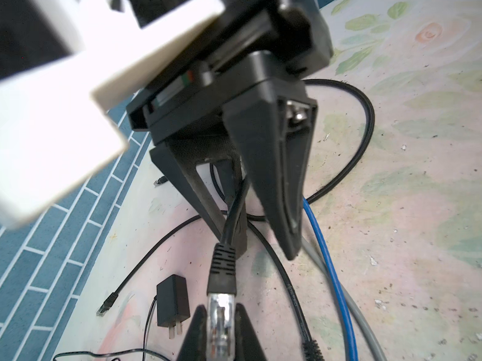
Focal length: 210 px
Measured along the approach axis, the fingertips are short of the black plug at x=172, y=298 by 0.12 m.
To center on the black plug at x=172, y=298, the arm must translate left.
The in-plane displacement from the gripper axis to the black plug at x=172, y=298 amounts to 0.06 m left and 0.14 m down.
